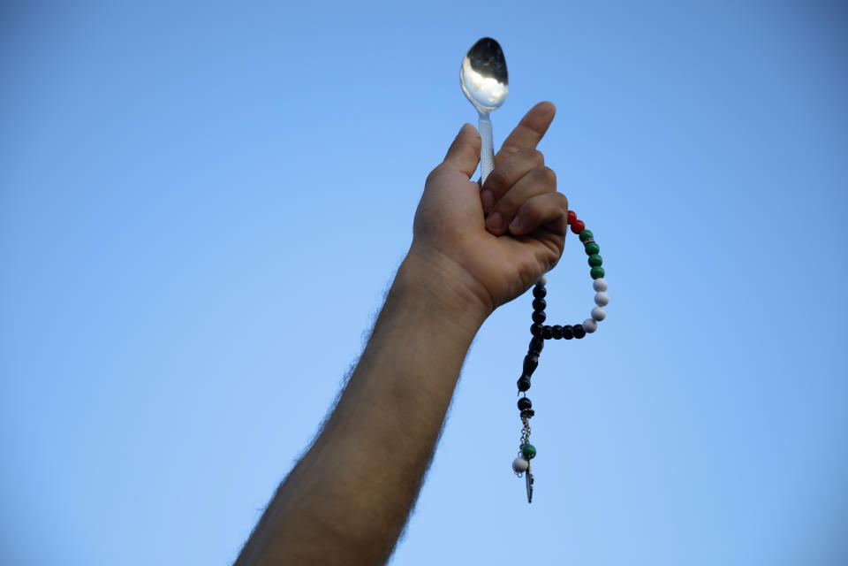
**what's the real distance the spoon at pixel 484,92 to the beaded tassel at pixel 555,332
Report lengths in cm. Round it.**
~20cm

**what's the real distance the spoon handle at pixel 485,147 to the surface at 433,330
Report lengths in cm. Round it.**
~17cm

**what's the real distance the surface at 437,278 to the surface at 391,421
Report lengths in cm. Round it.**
~12cm

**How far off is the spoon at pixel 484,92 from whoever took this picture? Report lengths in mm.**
~694mm

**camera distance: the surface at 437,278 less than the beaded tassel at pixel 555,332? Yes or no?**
yes

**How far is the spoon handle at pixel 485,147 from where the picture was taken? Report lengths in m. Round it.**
~0.67m

